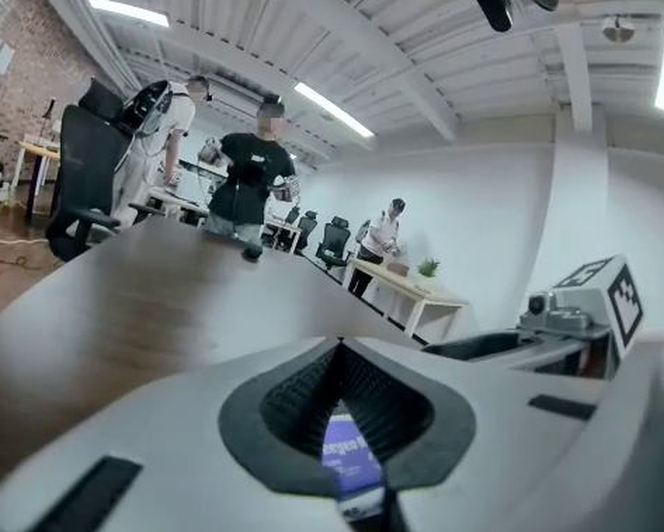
Prompt: Say which is nearer to the lens: the spot at pixel (164, 324) or the spot at pixel (492, 72). Format: JSON
Response: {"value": "spot at pixel (164, 324)"}

Prompt: Is the spot at pixel (329, 200) nearer the camera than the spot at pixel (494, 108), or is it the reverse? Format: JSON
Response: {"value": "spot at pixel (494, 108)"}

Prompt: Give me the depth of the spot at pixel (529, 193). In feet, please. Format: JSON
Response: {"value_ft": 5.2}

Prompt: Is the spot at pixel (215, 208) more than 7.8 feet from where the picture was taken? Format: JSON
Response: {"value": false}

Prompt: Checking: how far is the spot at pixel (470, 170) from my camera right now, in feet? Format: JSON
Response: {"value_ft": 7.0}

Prompt: Estimate how far the spot at pixel (492, 72) lies from the spot at pixel (494, 108) in the physical scene. In feet, please. Format: JSON
Response: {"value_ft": 1.9}

